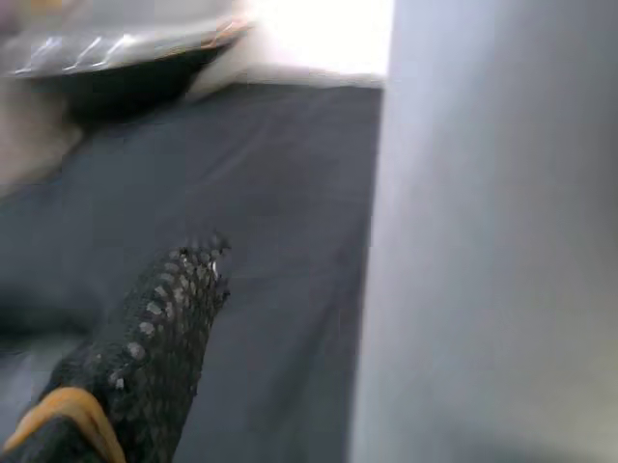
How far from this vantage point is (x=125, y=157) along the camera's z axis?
43.2 centimetres

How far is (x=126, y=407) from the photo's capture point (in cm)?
5.6

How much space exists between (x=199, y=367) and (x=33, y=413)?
2.8cm

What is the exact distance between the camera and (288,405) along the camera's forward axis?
0.213 meters

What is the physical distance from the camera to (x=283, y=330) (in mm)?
252

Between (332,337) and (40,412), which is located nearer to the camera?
(40,412)

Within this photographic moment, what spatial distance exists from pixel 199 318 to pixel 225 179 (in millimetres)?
331

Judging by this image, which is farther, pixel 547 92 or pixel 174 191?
pixel 174 191

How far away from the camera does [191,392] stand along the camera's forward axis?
0.232 ft

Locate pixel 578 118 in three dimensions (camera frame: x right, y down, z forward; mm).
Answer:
(65, -27, 94)

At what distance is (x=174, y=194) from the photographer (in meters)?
0.376

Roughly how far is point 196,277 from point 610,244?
0.111 meters

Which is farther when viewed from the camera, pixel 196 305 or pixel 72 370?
pixel 196 305

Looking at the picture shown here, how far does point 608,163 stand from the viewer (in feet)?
0.300

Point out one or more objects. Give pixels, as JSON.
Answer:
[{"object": "leg", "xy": [491, 240]}]

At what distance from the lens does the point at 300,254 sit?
1.013 feet

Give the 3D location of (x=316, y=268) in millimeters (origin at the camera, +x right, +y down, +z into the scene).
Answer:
(5, 31, 296)

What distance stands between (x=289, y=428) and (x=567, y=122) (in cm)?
18.5
